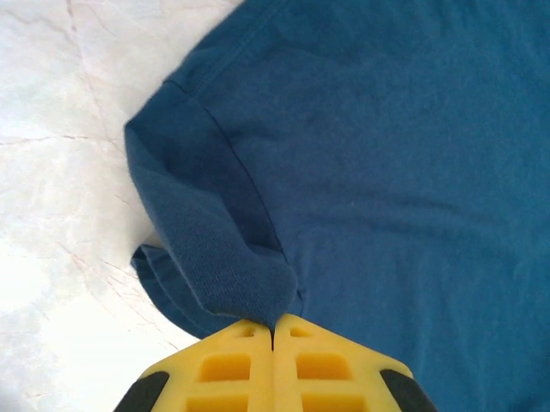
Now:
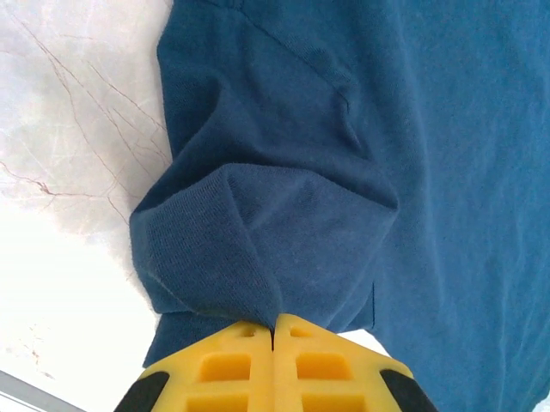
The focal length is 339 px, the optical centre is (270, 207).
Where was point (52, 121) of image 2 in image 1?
[73, 290]
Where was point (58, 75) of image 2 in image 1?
[75, 265]
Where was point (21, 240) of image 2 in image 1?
[57, 363]
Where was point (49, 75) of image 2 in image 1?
[70, 266]
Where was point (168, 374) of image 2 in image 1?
on the gripper
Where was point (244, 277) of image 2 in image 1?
moved
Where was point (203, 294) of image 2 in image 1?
moved
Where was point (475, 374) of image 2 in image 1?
out of view
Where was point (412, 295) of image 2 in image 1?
hidden
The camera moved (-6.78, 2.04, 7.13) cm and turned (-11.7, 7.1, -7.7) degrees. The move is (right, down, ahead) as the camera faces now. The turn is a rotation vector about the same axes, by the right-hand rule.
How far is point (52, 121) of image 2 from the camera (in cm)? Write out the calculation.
Same point in image 1: (73, 290)
Lens distortion: small
Without the rotation = (73, 290) rotated by (11.7, -7.1, 7.7) degrees = (12, 192)
Shift in y = 192 − 121 = 71 px
Pixels from centre = 192 − 207 = -15 px
Depth = (focal length × move down − pixels from centre × move ahead) / shift = (339 × 2.04 − (-15) × 7.13) / 71 = (691.56 − (-106.95)) / 71 = 798.51 / 71 = 11.2 cm
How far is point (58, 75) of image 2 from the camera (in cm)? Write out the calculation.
Same point in image 1: (75, 265)
Lens distortion: small
Without the rotation = (75, 265) rotated by (11.7, -7.1, 7.7) degrees = (14, 166)
Shift in y = 166 − 75 = 91 px
Pixels from centre = 166 − 207 = -41 px
Depth = (focal length × move down − pixels from centre × move ahead) / shift = (339 × 2.04 − (-41) × 7.13) / 91 = (691.56 − (-292.33)) / 91 = 983.89 / 91 = 10.8 cm
